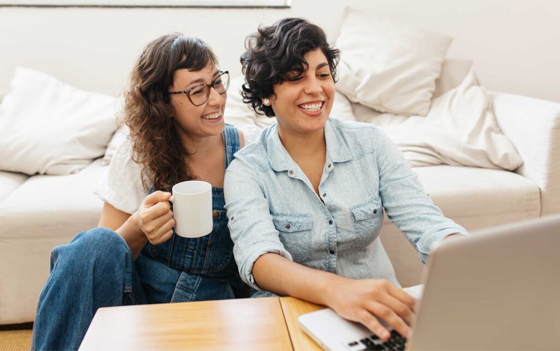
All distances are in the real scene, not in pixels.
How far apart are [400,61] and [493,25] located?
743 millimetres

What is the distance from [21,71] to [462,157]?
2.08 m

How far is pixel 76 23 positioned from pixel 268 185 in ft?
6.06

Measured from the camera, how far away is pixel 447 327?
60cm

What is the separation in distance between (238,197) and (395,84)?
1.48m

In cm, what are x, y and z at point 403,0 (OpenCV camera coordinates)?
(67, -95, 270)

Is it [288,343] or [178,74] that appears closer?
[288,343]

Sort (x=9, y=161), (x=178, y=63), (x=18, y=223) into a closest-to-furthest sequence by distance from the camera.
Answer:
(x=178, y=63), (x=18, y=223), (x=9, y=161)

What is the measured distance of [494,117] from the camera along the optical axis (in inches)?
88.5

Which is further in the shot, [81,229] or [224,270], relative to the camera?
[81,229]

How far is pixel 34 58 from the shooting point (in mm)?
2568

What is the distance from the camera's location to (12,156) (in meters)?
2.08

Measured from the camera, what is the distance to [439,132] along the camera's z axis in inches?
85.0

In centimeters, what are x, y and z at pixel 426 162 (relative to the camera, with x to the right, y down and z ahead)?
(62, -5, 208)

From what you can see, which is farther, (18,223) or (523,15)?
(523,15)

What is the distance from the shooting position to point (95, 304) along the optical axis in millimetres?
1104

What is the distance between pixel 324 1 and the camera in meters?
2.68

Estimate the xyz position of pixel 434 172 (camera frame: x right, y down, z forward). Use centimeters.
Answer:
(62, -1, 199)

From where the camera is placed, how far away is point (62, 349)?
3.50 ft

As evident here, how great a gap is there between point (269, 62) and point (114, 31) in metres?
1.63

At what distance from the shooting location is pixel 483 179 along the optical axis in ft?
6.40

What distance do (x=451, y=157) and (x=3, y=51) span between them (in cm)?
225

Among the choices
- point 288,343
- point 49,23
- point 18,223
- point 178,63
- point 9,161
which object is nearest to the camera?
point 288,343
